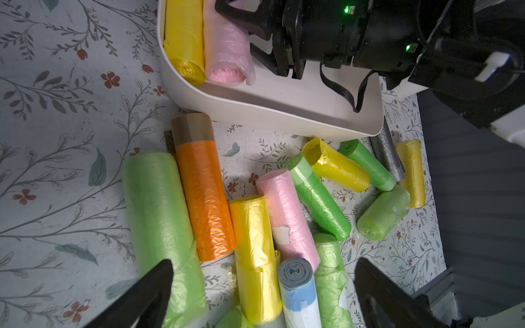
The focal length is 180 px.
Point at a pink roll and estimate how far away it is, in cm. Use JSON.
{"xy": [227, 43], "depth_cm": 20.3}
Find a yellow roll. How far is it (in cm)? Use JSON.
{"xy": [332, 165], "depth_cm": 29.3}
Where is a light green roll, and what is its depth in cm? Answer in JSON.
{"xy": [163, 237], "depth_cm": 16.2}
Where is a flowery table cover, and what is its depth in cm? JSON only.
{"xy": [88, 111], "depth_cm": 18.4}
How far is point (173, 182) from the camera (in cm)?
17.8
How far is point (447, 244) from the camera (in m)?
0.59
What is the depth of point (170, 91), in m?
0.20
